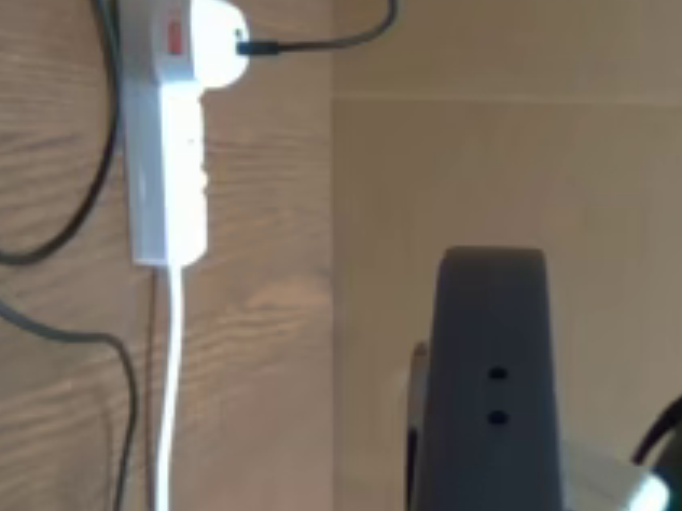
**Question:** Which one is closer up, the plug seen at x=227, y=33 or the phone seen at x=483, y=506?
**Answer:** the phone

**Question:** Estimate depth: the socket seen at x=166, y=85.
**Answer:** 60.8 centimeters

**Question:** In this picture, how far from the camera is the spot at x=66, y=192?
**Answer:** 55.4 centimeters

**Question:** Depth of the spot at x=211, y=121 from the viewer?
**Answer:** 73.5 centimeters

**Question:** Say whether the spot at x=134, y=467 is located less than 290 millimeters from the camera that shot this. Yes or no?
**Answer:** no

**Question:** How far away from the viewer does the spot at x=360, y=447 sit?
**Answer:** 105.6 centimeters

